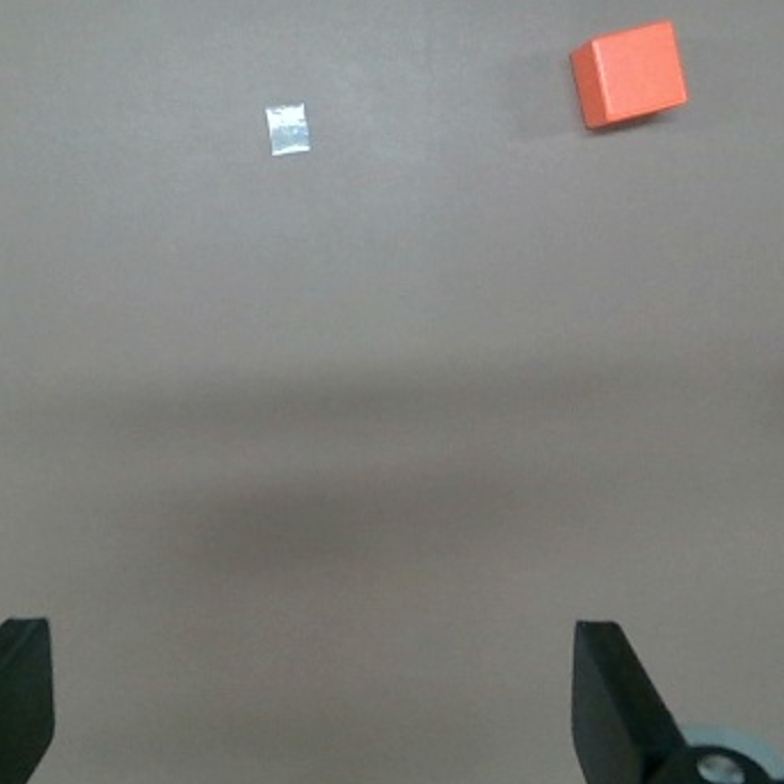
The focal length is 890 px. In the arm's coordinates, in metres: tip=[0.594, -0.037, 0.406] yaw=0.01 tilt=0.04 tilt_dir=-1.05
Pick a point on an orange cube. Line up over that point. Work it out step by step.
Orange cube: at (629, 69)
Going straight down, the gripper lands at: (341, 322)
Offset right in the image ~ 0.173 m
Offset up in the image ~ 0.151 m
Image right, in the arm's axes = (cos(yaw), sin(yaw)) = (cos(0.01), sin(0.01)) = (1.000, 0.010)
Image up, in the arm's axes = (-sin(yaw), cos(yaw)) = (-0.010, 1.000)
Move = offset right * image right + offset up * image up = 0.173 * (1.000, 0.010) + 0.151 * (-0.010, 1.000) = (0.171, 0.153) m
New position = tip + move = (0.594, -0.037) + (0.171, 0.153) = (0.765, 0.116) m
Length of the move = sqrt(0.171**2 + 0.153**2) = 0.229 m
Lined up to begin with (within 0.02 m)? 0.229 >= 0.02, so no
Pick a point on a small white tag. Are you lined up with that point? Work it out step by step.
Small white tag: at (284, 120)
Going straight down, the gripper lands at: (341, 322)
Offset right in the image ~ -0.033 m
Offset up in the image ~ 0.129 m
Image right, in the arm's axes = (cos(yaw), sin(yaw)) = (cos(0.01), sin(0.01)) = (1.000, 0.010)
Image up, in the arm's axes = (-sin(yaw), cos(yaw)) = (-0.010, 1.000)
Move = offset right * image right + offset up * image up = -0.033 * (1.000, 0.010) + 0.129 * (-0.010, 1.000) = (-0.034, 0.129) m
New position = tip + move = (0.594, -0.037) + (-0.034, 0.129) = (0.560, 0.092) m
Length of the move = sqrt((-0.034)**2 + 0.129**2) = 0.133 m
Lined up (within 0.02 m)? 0.133 >= 0.02, so no
